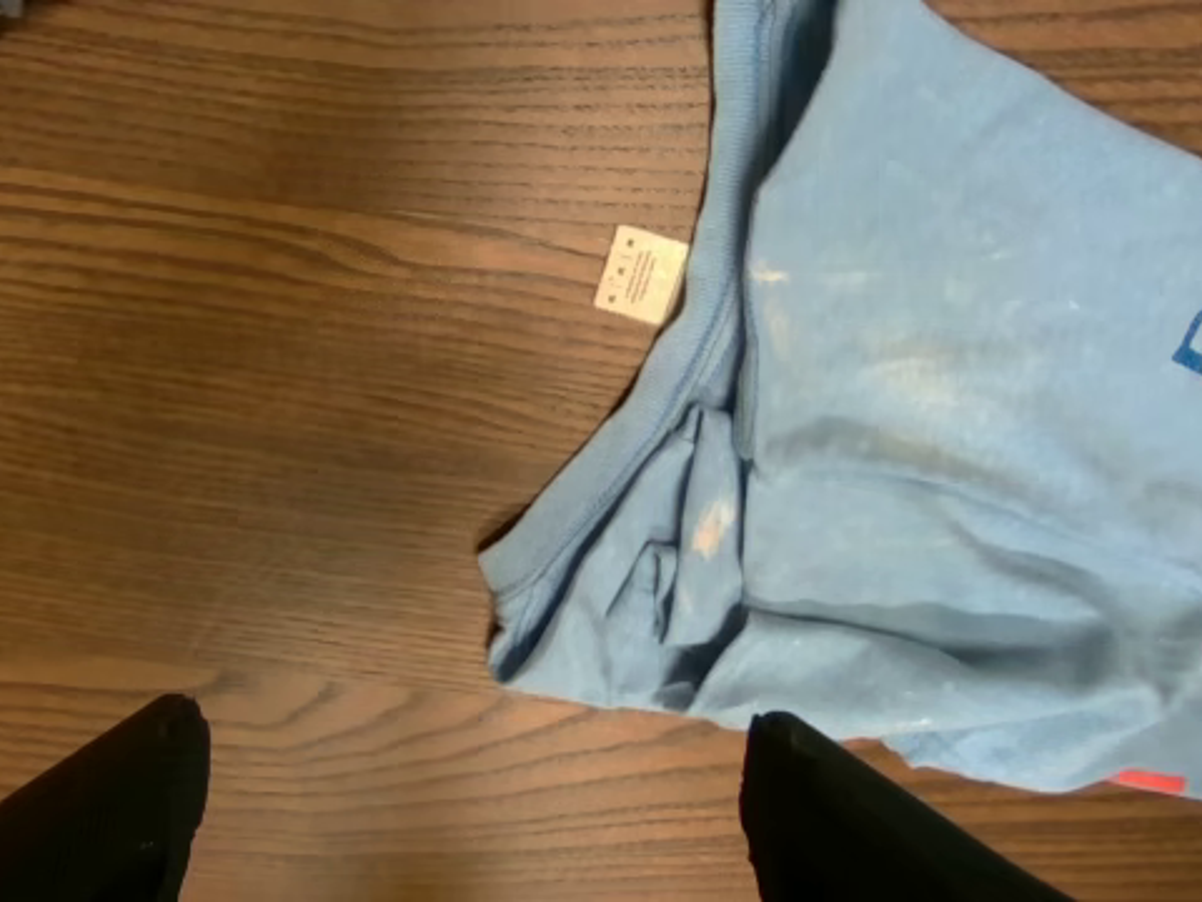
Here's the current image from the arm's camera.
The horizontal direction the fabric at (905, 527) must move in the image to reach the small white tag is left.
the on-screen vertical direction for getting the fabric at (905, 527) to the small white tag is up
